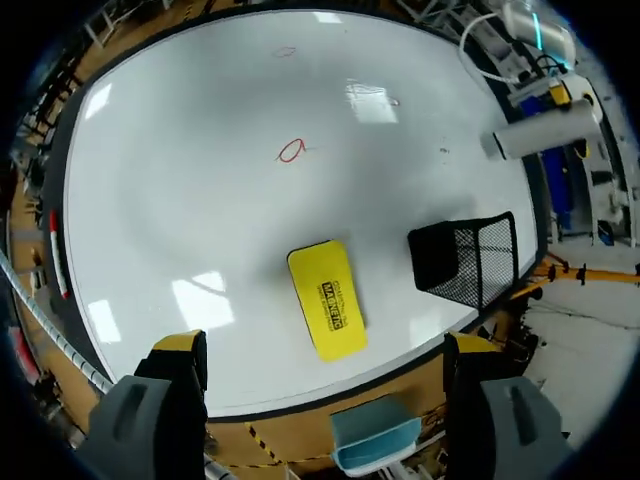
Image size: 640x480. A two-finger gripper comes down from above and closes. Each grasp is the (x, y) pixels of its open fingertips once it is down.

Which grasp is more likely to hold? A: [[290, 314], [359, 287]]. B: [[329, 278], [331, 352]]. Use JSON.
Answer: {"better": "A", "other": "finger_hits_object"}

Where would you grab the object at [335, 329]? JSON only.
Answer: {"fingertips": [[290, 312], [359, 289]]}

